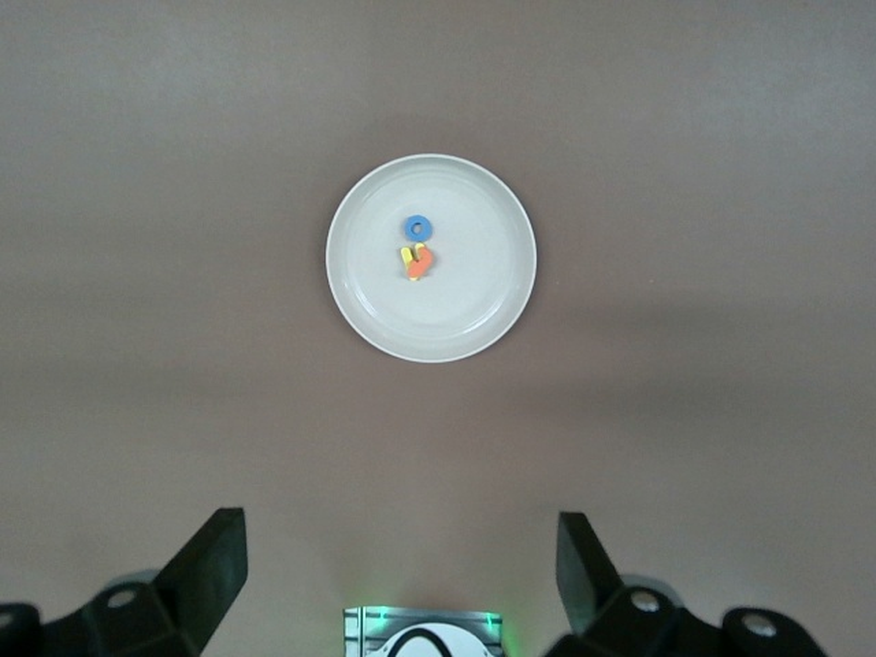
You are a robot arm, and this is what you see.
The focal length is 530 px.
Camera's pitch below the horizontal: 73°
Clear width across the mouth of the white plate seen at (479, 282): 18.8 cm
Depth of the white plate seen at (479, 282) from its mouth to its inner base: 1.7 cm
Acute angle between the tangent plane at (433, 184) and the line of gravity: 79°
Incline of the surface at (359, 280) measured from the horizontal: 14°
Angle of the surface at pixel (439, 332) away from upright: 72°
